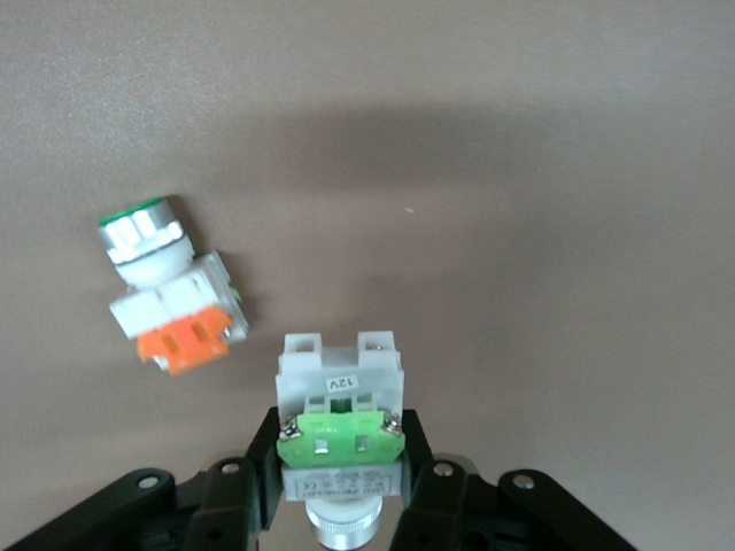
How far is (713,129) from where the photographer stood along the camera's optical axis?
0.670 feet

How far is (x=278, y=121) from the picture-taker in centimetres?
17.3

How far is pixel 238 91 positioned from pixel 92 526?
144mm

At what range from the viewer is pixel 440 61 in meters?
0.175

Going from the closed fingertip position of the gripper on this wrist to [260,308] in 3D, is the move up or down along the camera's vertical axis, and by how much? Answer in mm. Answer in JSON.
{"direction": "up", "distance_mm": 50}

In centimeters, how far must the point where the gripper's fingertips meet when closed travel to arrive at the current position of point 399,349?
6.2

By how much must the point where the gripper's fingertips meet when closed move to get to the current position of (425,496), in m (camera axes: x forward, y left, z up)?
(-0.061, -0.023, 0.012)

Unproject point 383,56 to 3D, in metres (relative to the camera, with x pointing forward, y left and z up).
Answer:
(0.171, -0.005, 0.087)

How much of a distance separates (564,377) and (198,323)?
0.185 metres

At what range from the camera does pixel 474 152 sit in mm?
189

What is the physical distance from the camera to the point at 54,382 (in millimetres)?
192

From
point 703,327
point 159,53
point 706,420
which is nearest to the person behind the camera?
point 159,53

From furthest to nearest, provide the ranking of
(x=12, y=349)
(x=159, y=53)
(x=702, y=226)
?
(x=702, y=226) > (x=12, y=349) > (x=159, y=53)

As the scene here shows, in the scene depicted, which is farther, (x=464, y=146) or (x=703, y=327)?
(x=703, y=327)

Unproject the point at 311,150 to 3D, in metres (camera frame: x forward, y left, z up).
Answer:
(0.178, 0.024, 0.052)

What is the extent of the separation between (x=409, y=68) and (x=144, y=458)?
8.37 inches

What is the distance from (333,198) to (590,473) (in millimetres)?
223

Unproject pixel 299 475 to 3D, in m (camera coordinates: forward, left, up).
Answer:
(0.132, 0.022, -0.058)

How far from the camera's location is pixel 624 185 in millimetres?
206

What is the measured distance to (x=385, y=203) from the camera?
0.189 metres

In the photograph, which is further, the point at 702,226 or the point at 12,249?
the point at 702,226

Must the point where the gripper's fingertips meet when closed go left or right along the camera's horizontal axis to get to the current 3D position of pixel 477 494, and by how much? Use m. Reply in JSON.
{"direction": "right", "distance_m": 0.037}

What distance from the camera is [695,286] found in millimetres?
231

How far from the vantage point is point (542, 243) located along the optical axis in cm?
20.9

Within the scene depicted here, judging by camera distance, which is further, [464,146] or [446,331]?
[446,331]

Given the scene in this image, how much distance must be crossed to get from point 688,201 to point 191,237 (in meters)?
0.231

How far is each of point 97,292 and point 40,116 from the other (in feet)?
0.225
